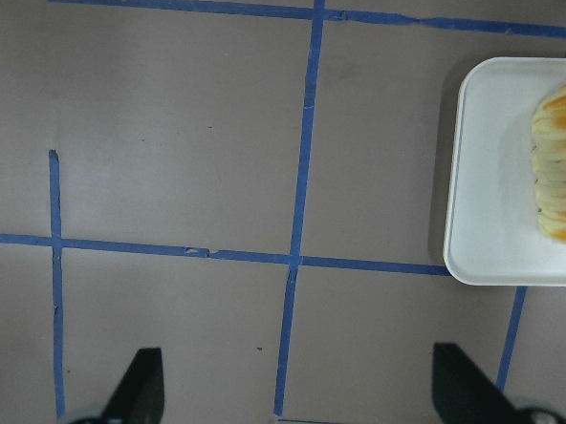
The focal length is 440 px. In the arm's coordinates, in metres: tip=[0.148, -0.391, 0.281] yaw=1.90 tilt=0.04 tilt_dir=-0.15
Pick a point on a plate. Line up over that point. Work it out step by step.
Plate: pixel (496, 246)
Where the gripper would land: (280, 209)
Offset right in the picture ≈ 0.217 m
Offset up in the picture ≈ -0.042 m
Picture right, in the arm's axes = (cos(yaw), sin(yaw)) = (cos(1.90), sin(1.90)) = (-0.323, 0.946)
Picture up, in the arm's axes = (-sin(yaw), cos(yaw)) = (-0.946, -0.323)
Move = offset right × picture right + offset up × picture up = 0.217 × (-0.323, 0.946) + (-0.042) × (-0.946, -0.323) = (-0.030, 0.219) m
New position = tip + move = (0.148, -0.391) + (-0.030, 0.219) = (0.118, -0.172) m
Distance to move = √((-0.030)² + 0.219²) = 0.221 m
Already lined up (within 0.02 m)? 0.221 ≥ 0.02, so no
